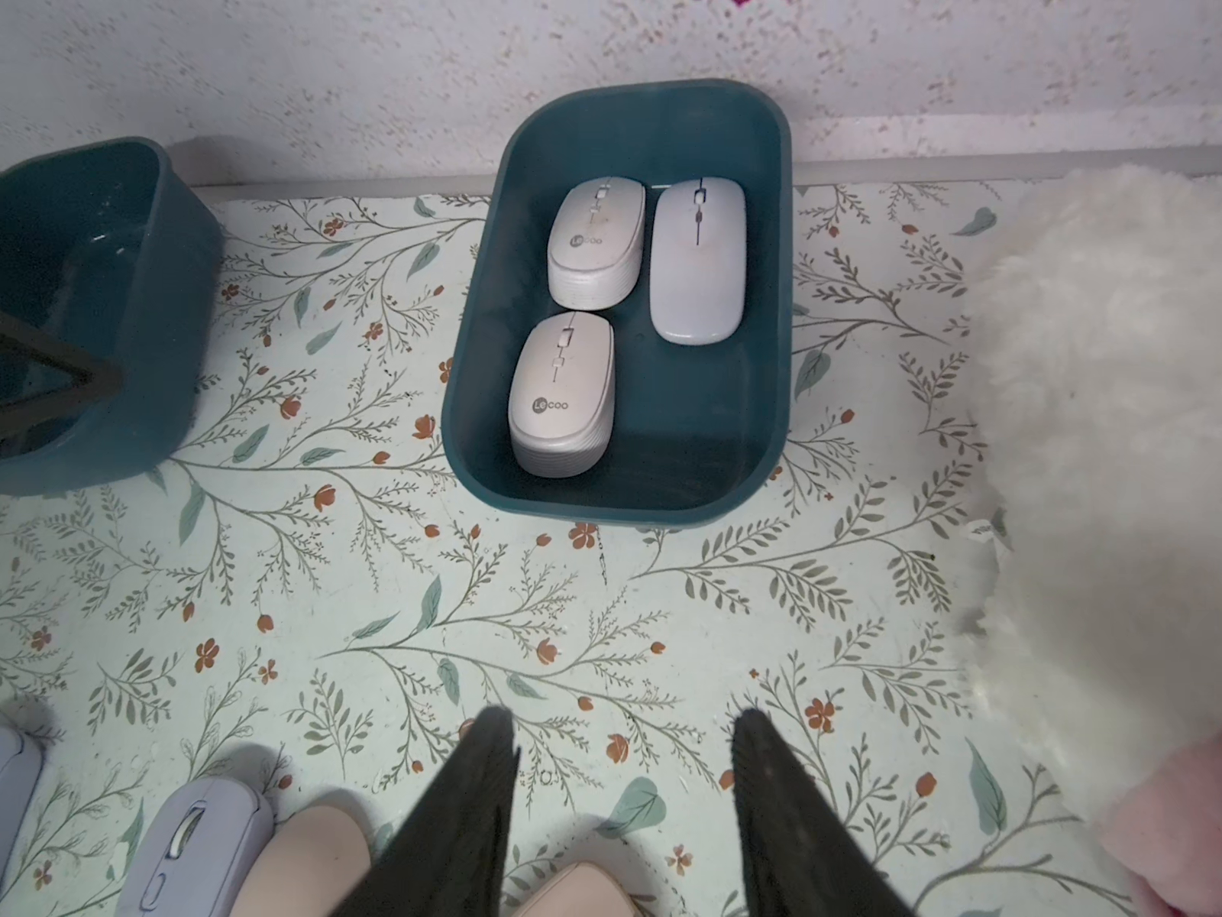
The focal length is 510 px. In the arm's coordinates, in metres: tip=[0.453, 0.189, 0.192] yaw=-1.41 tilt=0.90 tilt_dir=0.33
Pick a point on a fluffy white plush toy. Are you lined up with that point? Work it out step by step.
Fluffy white plush toy: pixel (1123, 436)
Going straight down, the gripper lands at: (695, 713)
Gap right in the image ≈ 0.140 m
Gap up in the image ≈ 0.075 m
Image right, in the arm's axes = (cos(yaw), sin(yaw)) = (cos(-1.41), sin(-1.41)) = (0.160, -0.987)
Image up, in the arm's axes = (-sin(yaw), cos(yaw)) = (0.987, 0.160)
Move = gap right · image right + gap up · image up = 0.140 · (0.160, -0.987) + 0.075 · (0.987, 0.160) = (0.096, -0.126) m
Target = tip + move = (0.453, 0.189) + (0.096, -0.126) = (0.549, 0.063) m
Length of the move = √(0.096² + (-0.126)²) = 0.158 m
Lined up (within 0.02 m)? 0.158 ≥ 0.02, so no
